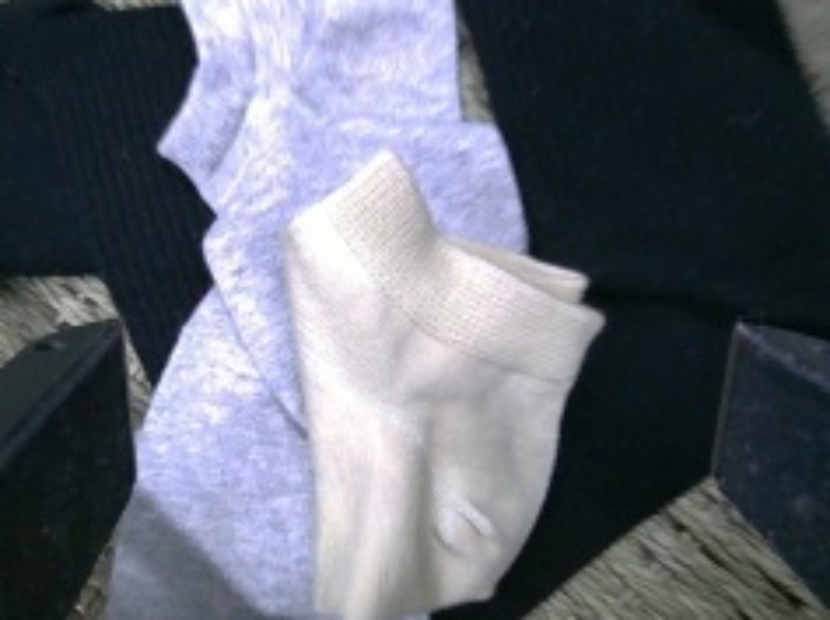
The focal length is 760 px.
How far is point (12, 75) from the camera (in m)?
0.19
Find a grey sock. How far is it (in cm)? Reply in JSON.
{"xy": [253, 243], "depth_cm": 16.9}
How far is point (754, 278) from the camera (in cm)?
17.4
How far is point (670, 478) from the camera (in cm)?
18.2
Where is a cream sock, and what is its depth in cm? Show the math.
Location: (422, 404)
Edge pixels: (306, 397), (574, 374)
Apparent span = √((574 - 306)² + (397 - 374)²) = 269 px
Real span ≈ 5.8 cm
Distance from the camera = focal length · real span / apparent span = 760 · 5.8 / 269 = 16.4 cm
